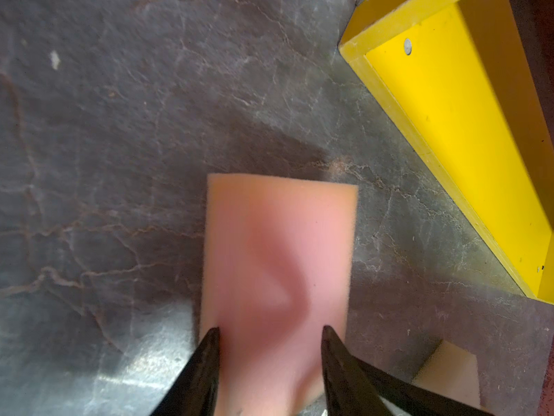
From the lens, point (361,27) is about 135 millimeters away.
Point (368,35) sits 132 millimeters from the camera.
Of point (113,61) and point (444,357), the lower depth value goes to point (113,61).
